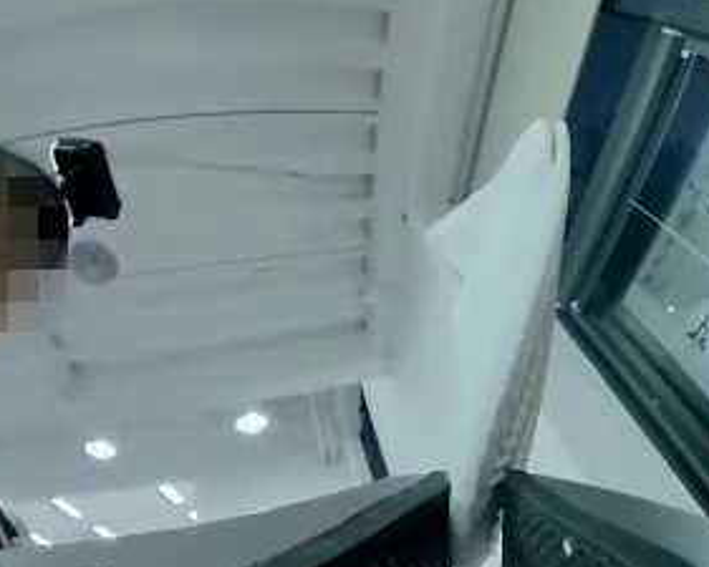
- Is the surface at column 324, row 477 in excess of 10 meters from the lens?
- Nope.
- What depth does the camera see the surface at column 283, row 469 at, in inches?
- The surface at column 283, row 469 sits about 218.1 inches away.
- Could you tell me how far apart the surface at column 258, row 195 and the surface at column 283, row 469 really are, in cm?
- That's roughly 493.4 centimeters.
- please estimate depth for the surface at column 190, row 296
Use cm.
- Estimated at 208.1 centimeters.
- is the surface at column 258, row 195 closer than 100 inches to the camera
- Yep.
